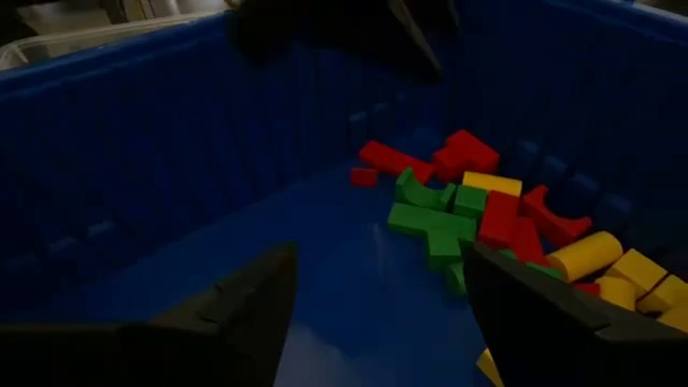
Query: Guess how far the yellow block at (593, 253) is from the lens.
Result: That's 313 mm.
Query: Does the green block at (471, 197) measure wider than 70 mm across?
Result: nope
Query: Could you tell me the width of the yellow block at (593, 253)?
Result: 29 mm, roughly.
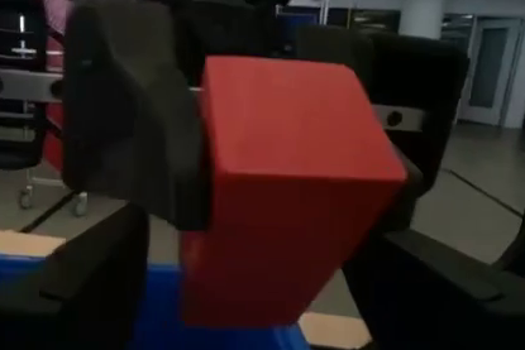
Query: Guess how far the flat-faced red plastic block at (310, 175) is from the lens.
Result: That's 65 mm.
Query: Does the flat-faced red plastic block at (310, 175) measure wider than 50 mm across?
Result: nope
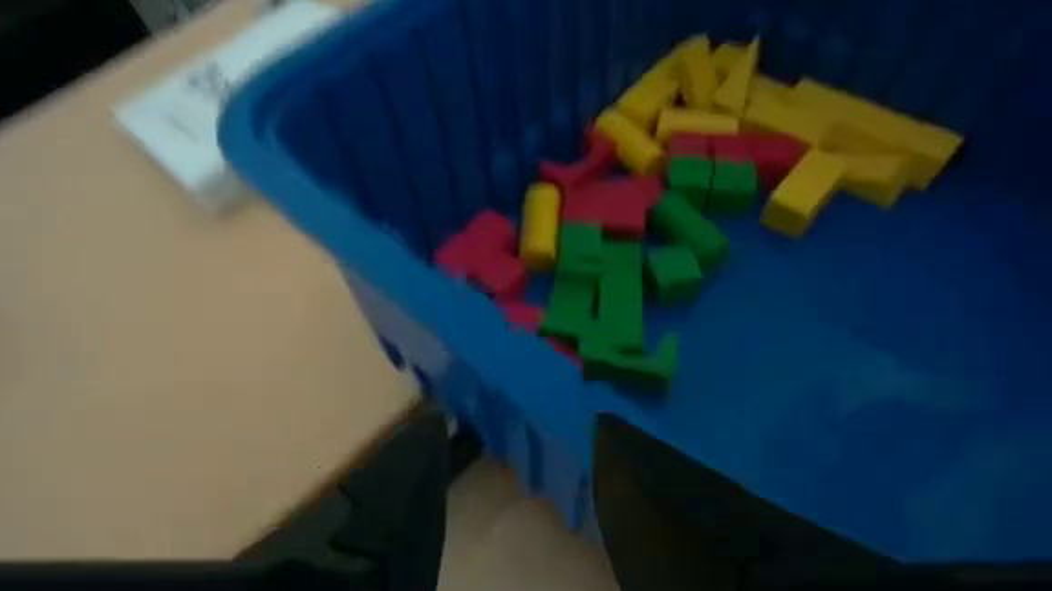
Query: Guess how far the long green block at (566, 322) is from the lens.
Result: That's 404 mm.
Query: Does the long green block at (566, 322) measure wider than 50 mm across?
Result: nope
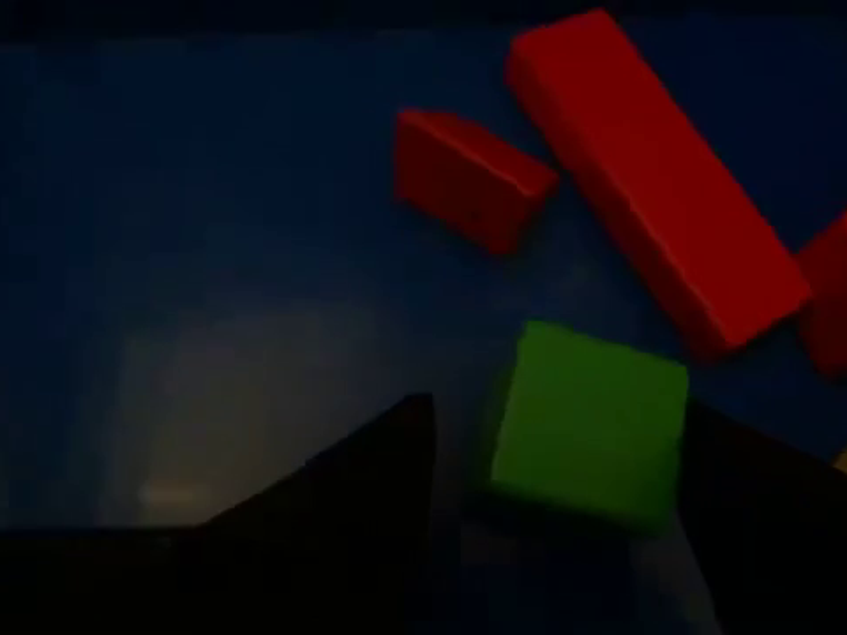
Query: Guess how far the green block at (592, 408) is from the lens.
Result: That's 93 mm.
